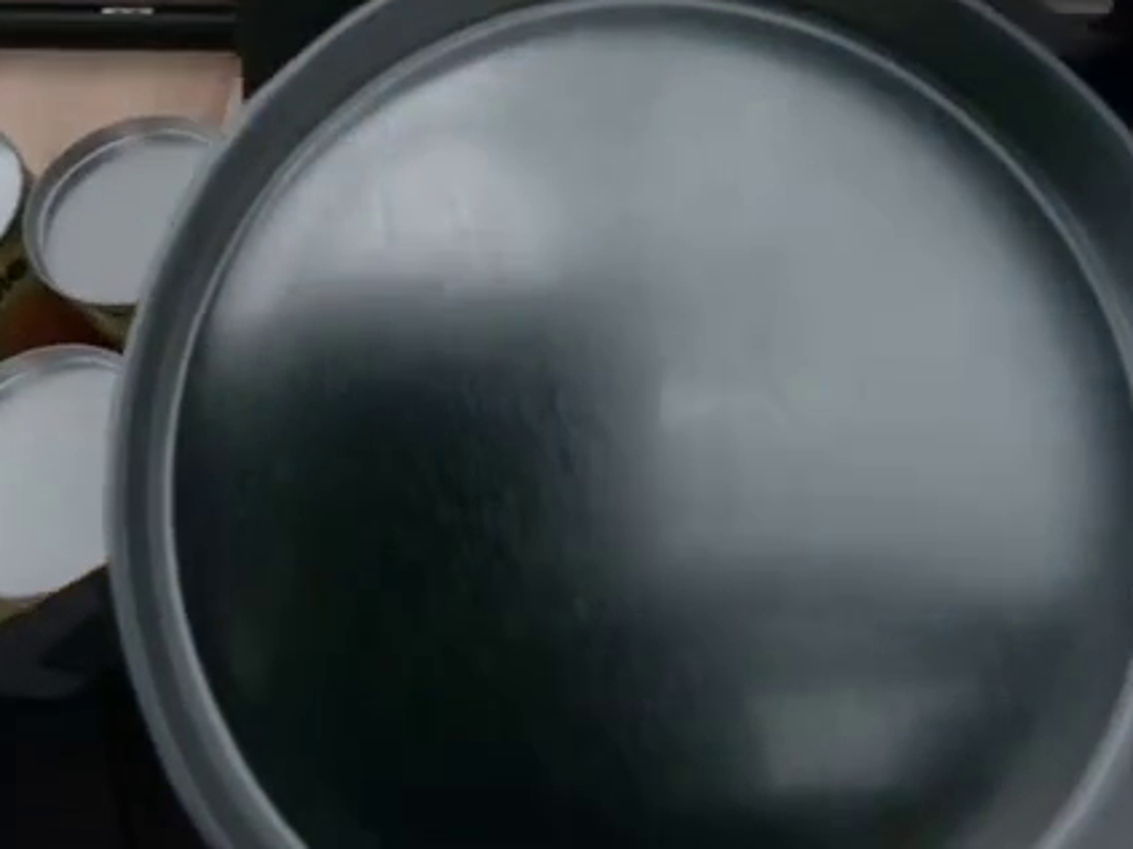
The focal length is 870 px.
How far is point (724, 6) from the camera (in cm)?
7.9
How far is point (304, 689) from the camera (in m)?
0.068
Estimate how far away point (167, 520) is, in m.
0.070
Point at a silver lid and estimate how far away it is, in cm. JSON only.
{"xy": [9, 478], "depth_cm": 22.1}
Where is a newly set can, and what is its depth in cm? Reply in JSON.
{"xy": [108, 194], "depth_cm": 25.6}
